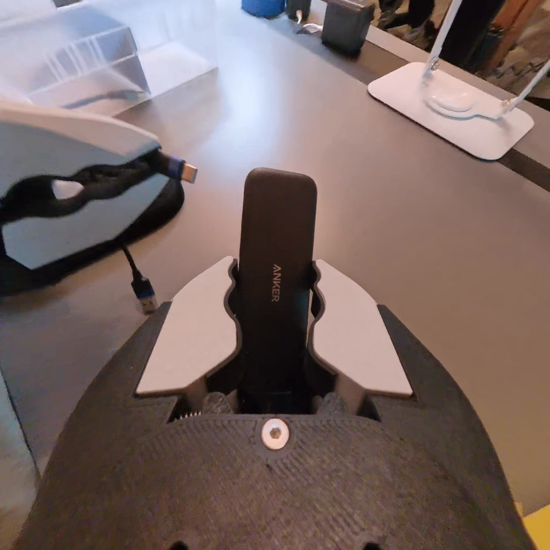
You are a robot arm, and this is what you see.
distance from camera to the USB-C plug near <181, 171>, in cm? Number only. 11.8
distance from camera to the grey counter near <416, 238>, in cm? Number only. 25.2
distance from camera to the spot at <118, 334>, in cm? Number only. 19.1
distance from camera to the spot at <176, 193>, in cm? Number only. 24.4
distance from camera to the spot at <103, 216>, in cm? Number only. 12.3
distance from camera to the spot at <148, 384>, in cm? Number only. 6.3
